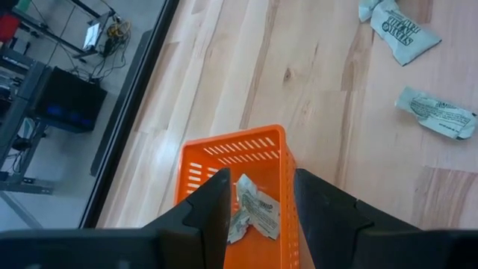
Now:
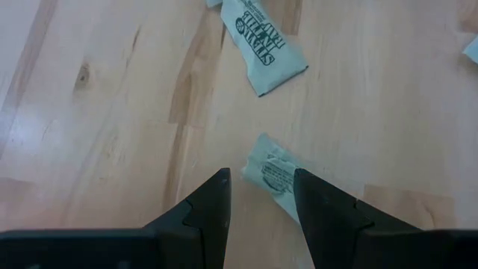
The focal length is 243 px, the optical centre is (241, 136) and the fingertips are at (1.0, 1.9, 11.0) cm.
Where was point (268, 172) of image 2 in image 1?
[414, 106]
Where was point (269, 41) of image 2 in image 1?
[408, 30]
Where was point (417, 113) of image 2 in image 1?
out of view
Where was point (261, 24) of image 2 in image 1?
[401, 21]
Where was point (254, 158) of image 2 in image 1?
[403, 99]
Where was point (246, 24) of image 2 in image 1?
[390, 24]
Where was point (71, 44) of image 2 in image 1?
[279, 60]
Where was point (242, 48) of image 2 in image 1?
[387, 39]
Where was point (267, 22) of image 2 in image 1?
[406, 19]
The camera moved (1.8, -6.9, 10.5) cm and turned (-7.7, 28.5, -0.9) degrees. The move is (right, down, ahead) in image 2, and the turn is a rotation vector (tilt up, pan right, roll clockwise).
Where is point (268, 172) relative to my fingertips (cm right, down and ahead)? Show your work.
In image 1: (414, 106)
Lens distortion: small
Corrected for the turn = (414, 106) rotated by (7.7, -28.5, 0.9) degrees = (273, 82)
Parallax in y = 82 − 172 = -90 px
Pixels from centre = 82 − 136 = -54 px
Depth = (focal length × move down − pixels from centre × move ahead) ÷ parallax = (243 × (-6.9) − (-54) × 10.5) ÷ (-90) = (-1676.7 − (-567)) ÷ (-90) = -1109.7 ÷ (-90) = 12.3 cm
Right of the camera = (x − centre x) × depth ÷ focal length = (268 − 241) × 12.3 ÷ 243 = 1.4 cm
Down from the camera = (y − centre y) × depth ÷ focal length = (172 − 136) × 12.3 ÷ 243 = 1.8 cm
Offset = (right, down, depth) − fingertips = (1.4, 1.8, 12.3) − (1.0, 1.9, 11.0) = (0.4, -0.1, 1.3) cm
If I closed now, would that point be between the fingertips? maybe
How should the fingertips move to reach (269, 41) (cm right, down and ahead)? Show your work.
In image 1: (408, 30)
Lens distortion: small
Corrected for the turn = (408, 30) rotated by (7.7, -28.5, 0.9) degrees = (273, 13)
Parallax in y = 13 − 41 = -28 px
Pixels from centre = 13 − 136 = -123 px
Depth = (focal length × move down − pixels from centre × move ahead) ÷ parallax = (243 × (-6.9) − (-123) × 10.5) ÷ (-28) = (-1676.7 − (-1291.5)) ÷ (-28) = -385.2 ÷ (-28) = 13.8 cm
Right of the camera = (x − centre x) × depth ÷ focal length = (269 − 241) × 13.8 ÷ 243 = 1.6 cm
Down from the camera = (y − centre y) × depth ÷ focal length = (41 − 136) × 13.8 ÷ 243 = -5.4 cm
Offset = (right, down, depth) − fingertips = (1.6, -5.4, 13.8) − (1.0, 1.9, 11.0) = (0.6, -7.3, 2.8) cm
If I closed now, would that point be between the fingertips? no
